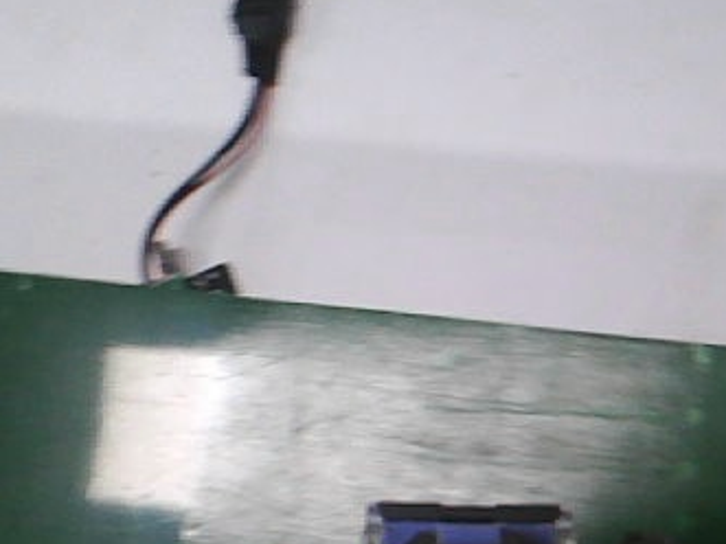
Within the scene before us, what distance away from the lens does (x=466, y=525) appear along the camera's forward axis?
113 mm

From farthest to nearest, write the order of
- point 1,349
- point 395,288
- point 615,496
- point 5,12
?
point 5,12, point 395,288, point 1,349, point 615,496

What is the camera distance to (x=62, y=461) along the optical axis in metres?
0.327

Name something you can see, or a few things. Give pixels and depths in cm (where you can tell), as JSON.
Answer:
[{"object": "white bench", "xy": [630, 97], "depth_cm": 38.3}, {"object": "short loose cable", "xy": [264, 38]}, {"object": "green conveyor belt", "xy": [18, 494], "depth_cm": 32.8}]

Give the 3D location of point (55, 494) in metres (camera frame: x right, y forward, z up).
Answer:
(-0.090, 0.325, -0.066)

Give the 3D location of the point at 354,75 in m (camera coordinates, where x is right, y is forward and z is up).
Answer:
(-0.003, 0.411, 0.073)

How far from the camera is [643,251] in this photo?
0.369 metres

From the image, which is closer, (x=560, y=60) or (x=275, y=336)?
(x=275, y=336)

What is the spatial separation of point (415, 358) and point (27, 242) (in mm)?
188

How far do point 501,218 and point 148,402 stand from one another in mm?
140

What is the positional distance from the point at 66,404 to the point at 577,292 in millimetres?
171

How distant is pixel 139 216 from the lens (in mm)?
417

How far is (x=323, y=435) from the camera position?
0.309m

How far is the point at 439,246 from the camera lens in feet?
1.269

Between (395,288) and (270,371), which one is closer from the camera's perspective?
(270,371)

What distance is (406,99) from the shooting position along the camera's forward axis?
403 mm

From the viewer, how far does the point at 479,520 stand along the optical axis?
4.51 inches

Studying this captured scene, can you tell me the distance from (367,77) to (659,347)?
17.0 centimetres
